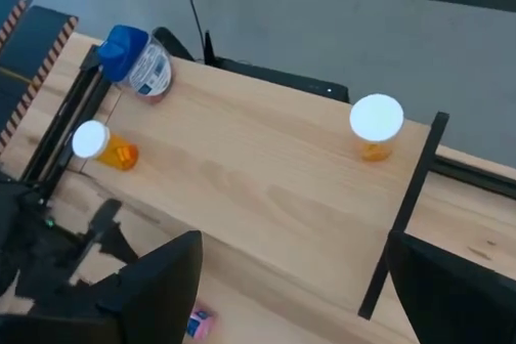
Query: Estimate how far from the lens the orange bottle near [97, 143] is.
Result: 0.372 m.
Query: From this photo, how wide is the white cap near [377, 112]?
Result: 0.045 m.
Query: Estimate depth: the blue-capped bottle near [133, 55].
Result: 0.376 m.
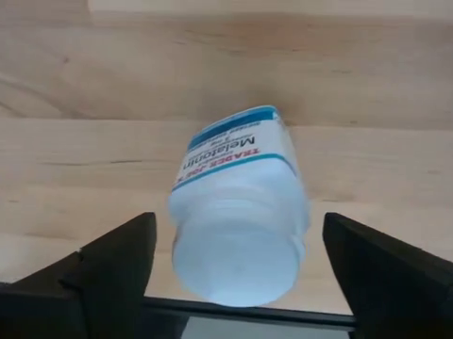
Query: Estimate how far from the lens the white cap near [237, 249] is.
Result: 0.085 m.
